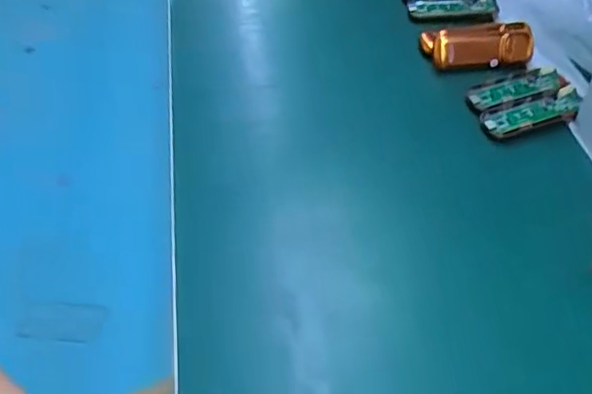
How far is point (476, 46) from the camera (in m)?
0.497
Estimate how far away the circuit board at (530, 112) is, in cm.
45.4
